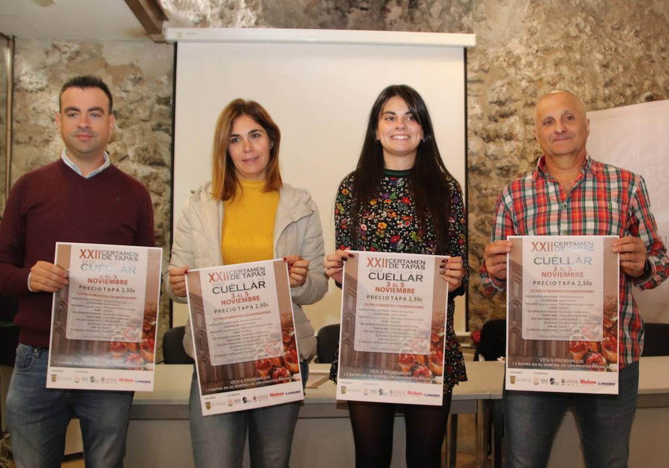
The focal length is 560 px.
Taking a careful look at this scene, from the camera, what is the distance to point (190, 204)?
1.98 metres

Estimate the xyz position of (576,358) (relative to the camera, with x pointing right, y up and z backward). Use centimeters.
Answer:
(80, -41, -186)

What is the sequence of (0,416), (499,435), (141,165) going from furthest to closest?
(141,165), (0,416), (499,435)

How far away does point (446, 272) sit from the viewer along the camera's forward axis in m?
1.81

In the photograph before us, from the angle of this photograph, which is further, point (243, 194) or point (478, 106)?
point (478, 106)

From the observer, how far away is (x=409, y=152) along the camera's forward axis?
1.99 m

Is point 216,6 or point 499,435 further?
point 216,6

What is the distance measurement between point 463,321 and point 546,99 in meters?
2.66

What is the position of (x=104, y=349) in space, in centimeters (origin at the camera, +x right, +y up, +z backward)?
(-77, -39, -189)

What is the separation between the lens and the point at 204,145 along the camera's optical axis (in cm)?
429

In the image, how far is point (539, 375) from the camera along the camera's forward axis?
6.08 feet

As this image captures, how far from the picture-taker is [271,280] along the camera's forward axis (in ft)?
6.02

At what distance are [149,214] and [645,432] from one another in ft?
7.61

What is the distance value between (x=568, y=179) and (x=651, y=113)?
2750mm

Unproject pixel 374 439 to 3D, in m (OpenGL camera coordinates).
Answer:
(0.13, -0.67, -1.84)

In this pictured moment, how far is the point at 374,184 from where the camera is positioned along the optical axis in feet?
6.42

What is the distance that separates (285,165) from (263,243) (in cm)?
247

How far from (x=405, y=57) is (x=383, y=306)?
3056 mm

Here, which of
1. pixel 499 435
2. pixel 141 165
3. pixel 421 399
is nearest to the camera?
pixel 421 399

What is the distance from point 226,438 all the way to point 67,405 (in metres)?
0.61

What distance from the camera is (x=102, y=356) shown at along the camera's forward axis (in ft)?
6.19

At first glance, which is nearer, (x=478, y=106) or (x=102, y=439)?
(x=102, y=439)

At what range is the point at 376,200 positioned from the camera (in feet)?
6.33
